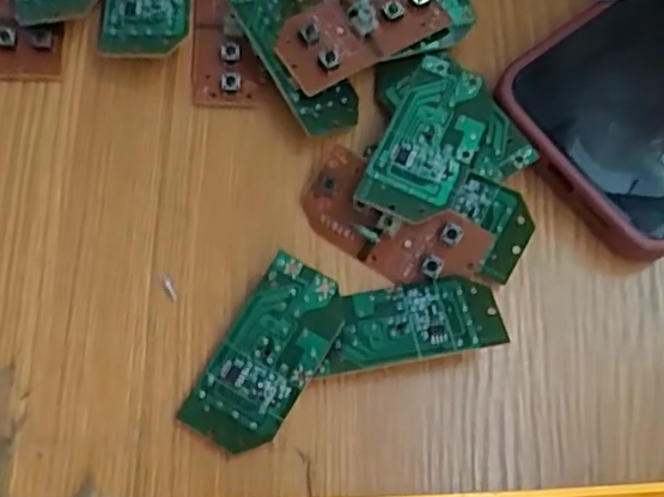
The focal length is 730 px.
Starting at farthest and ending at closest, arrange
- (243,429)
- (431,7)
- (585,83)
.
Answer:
(585,83), (431,7), (243,429)

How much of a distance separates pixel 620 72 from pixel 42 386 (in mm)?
240

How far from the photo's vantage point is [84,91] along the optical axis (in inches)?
9.97

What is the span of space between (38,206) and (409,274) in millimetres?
122

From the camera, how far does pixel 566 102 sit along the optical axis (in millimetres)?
315

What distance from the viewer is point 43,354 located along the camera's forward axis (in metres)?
0.223

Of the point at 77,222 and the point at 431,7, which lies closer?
the point at 77,222

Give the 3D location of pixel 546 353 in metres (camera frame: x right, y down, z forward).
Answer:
(0.070, 0.035, 0.241)

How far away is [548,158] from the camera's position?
252 millimetres

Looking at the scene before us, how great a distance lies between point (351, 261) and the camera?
9.62 inches

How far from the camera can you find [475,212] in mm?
242

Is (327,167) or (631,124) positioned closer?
(327,167)

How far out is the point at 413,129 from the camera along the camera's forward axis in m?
0.244

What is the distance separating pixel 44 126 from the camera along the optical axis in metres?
0.249

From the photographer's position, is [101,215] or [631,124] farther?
[631,124]

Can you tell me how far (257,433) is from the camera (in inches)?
8.46

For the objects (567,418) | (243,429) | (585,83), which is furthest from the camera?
(585,83)

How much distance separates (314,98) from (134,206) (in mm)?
69

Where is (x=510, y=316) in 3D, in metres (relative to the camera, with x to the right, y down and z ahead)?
(0.058, 0.022, 0.241)

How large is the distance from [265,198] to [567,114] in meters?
0.147

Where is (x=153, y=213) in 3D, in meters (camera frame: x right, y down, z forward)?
(-0.059, -0.012, 0.244)

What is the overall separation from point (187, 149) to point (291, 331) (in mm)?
76

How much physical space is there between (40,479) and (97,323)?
5.0cm
